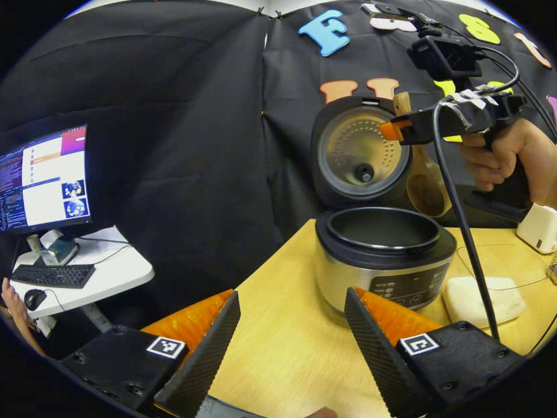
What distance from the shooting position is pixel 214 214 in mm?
845

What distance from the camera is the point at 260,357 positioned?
0.752 feet

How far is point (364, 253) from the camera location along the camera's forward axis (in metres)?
0.252

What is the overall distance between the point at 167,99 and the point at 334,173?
710mm

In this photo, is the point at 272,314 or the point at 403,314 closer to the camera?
the point at 403,314

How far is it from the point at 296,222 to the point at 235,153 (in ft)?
1.411

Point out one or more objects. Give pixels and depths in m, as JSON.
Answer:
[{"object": "bench", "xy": [295, 344], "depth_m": 0.254}, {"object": "rice cooker", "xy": [383, 256], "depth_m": 0.236}]

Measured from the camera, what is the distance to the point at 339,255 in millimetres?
262

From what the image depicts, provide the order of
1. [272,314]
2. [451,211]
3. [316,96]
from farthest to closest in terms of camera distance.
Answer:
[316,96] → [451,211] → [272,314]

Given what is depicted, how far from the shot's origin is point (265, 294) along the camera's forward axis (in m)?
0.386

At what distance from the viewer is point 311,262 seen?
0.510m

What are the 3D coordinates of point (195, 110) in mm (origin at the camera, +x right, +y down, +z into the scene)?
(-336, -440, 718)

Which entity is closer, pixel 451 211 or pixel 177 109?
pixel 451 211

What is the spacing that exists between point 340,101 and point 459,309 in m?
0.458

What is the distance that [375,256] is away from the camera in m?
0.240

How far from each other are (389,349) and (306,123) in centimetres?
87.2

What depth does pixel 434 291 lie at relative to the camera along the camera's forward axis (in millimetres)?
229

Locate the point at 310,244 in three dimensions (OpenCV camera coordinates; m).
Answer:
(0.094, 0.119, 0.624)
